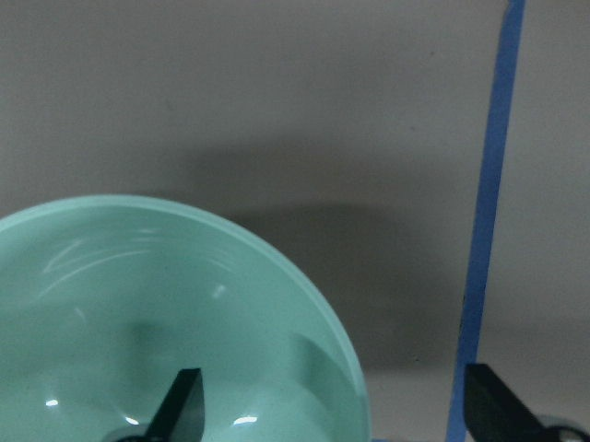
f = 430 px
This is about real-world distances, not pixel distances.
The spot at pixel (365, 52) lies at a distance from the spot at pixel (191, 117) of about 3 in.
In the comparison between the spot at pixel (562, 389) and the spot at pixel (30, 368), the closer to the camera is the spot at pixel (30, 368).
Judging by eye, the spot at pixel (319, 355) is 7 in from the camera.
